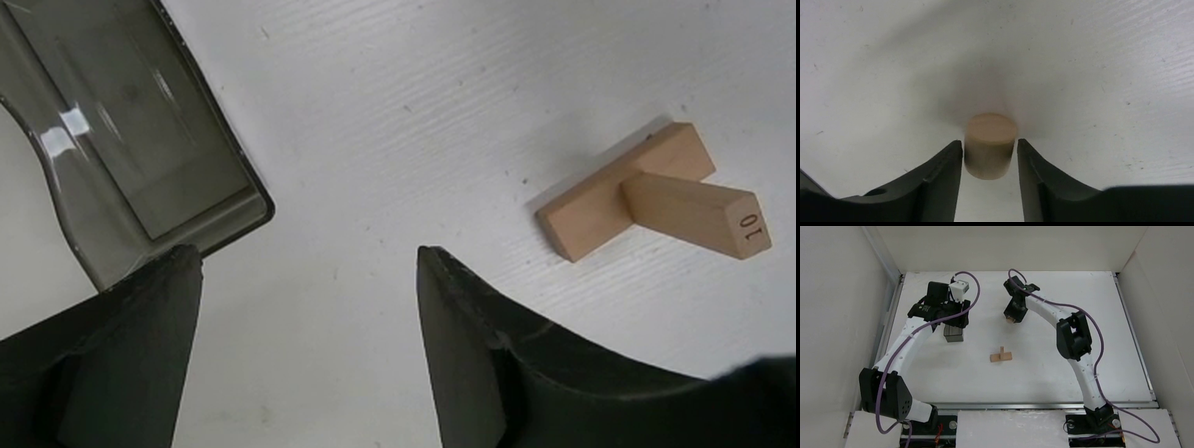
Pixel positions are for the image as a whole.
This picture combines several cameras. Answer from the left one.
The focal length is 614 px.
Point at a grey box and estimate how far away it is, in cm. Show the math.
Pixel: (73, 89)
Edges: (17, 121), (173, 27)
Span in pixels = √((173 − 17)² + (121 − 27)²) = 182 px
True span ≈ 8.4 cm
Depth = focal length × true span ÷ span in pixels = 614 × 8.4 ÷ 182 = 28.3 cm
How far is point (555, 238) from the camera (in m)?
0.315
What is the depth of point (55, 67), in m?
0.295
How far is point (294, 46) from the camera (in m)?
0.302
